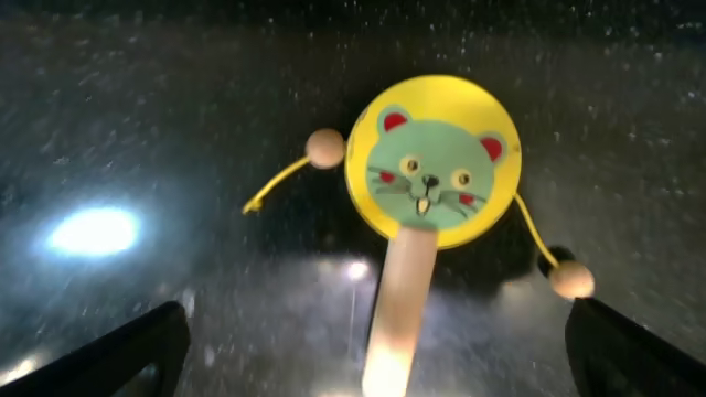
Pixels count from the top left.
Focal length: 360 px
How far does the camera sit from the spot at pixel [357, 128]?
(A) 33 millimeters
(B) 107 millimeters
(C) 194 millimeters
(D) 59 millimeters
B
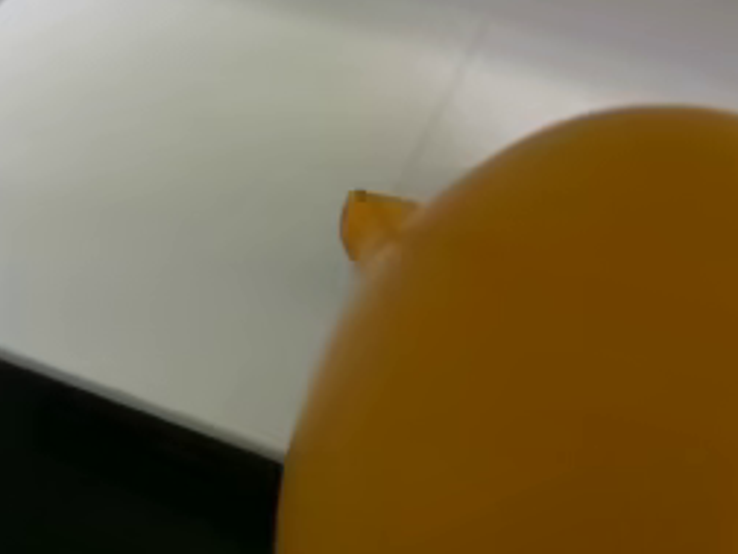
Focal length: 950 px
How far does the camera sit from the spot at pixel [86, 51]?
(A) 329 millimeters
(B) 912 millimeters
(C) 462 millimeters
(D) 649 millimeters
A
